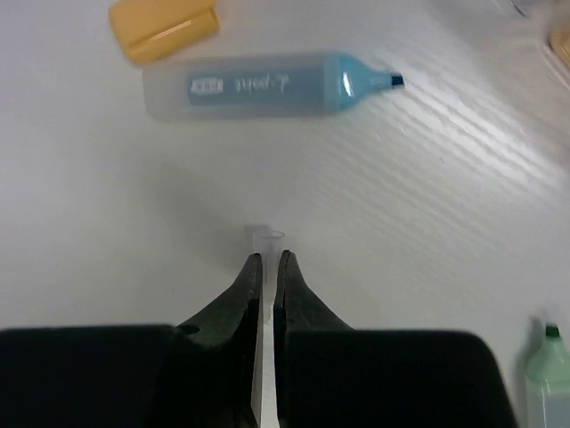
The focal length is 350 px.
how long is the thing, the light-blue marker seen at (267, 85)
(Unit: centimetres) about 10.6 cm
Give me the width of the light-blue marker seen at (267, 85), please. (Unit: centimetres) about 2.3 cm
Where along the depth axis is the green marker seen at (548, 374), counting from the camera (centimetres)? about 15.9 cm
